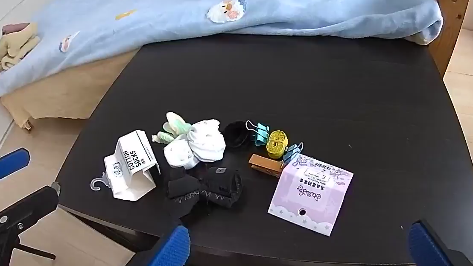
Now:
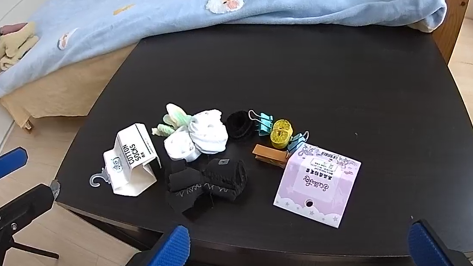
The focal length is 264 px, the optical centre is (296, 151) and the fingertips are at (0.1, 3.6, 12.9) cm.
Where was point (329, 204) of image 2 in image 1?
[321, 213]
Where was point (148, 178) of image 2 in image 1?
[147, 184]
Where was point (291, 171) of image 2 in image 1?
[286, 180]
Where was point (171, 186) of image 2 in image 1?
[169, 193]
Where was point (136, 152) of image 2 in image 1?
[136, 158]
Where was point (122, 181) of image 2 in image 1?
[122, 186]
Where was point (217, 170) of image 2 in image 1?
[214, 178]
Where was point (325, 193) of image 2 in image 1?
[318, 202]
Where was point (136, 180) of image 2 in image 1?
[136, 186]
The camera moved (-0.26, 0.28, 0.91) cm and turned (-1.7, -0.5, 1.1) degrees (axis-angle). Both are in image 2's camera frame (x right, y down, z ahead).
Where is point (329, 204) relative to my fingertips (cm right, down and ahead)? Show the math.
In image 1: (321, 213)
Lens distortion: small
With the camera's turn undone = (321, 213) rotated by (1.7, 0.5, -1.1) degrees = (324, 204)
Parallax in x = 324 − 329 = -5 px, too small to triangulate
Depth ≈ 22.9 cm
Right of the camera ≈ 2.9 cm
Down from the camera ≈ 4.8 cm
From the fingertips = (right, down, depth) − fingertips = (2.9, 4.8, 22.9) − (0.1, 3.6, 12.9) = (2.8, 1.2, 10.0) cm
Between the fingers? no
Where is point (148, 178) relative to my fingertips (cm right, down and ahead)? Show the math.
In image 1: (147, 184)
Lens distortion: too large to triangulate
Depth ≈ 25.7 cm
Right of the camera ≈ -16.4 cm
Down from the camera ≈ 3.1 cm
From the fingertips = (right, down, depth) − fingertips = (-16.4, 3.1, 25.7) − (0.1, 3.6, 12.9) = (-16.5, -0.5, 12.8) cm
Between the fingers? no
